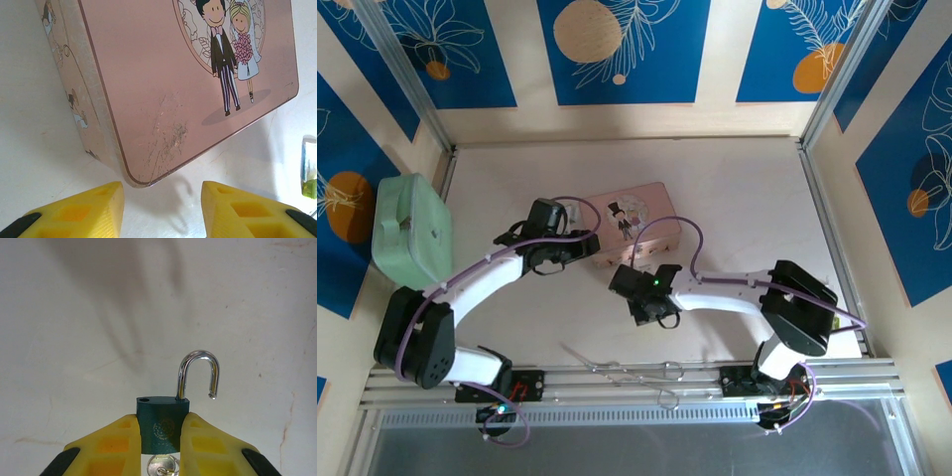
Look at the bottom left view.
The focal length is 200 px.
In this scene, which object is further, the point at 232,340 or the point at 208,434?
the point at 232,340

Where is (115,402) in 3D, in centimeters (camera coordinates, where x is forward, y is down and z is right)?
(11.5, 2.7, -2.5)

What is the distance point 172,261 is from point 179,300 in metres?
0.019

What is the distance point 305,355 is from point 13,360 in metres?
0.163

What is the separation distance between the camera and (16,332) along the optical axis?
0.108 meters

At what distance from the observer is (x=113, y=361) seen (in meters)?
0.109

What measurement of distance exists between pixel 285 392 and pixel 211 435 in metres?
0.065

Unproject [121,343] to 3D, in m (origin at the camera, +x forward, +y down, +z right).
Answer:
(0.107, -0.007, -0.020)

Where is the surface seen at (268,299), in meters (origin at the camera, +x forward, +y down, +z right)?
(0.097, -0.029, 0.056)

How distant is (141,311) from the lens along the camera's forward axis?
0.335ft

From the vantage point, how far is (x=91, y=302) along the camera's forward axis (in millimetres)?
102

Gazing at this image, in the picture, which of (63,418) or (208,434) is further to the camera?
(63,418)

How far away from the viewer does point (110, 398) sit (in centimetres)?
11.5

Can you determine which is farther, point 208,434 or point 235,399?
point 235,399

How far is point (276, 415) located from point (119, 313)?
0.106m

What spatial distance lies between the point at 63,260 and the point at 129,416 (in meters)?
0.084

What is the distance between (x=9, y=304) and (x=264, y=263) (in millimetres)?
134

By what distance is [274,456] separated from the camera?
0.118m

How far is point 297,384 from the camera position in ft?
0.350

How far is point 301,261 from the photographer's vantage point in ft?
0.303

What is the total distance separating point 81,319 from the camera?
0.105 metres
